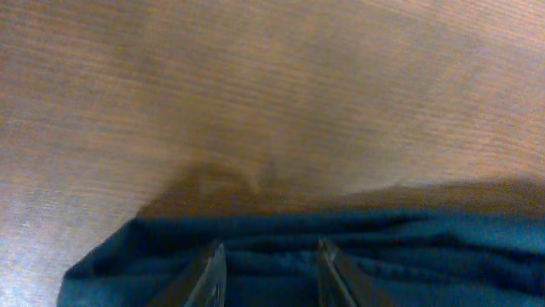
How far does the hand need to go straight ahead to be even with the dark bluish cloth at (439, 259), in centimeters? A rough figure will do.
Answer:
It's 4 cm.
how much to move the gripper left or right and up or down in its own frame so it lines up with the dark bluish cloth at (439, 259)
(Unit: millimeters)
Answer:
Move the gripper 89 mm to the right and 42 mm down.
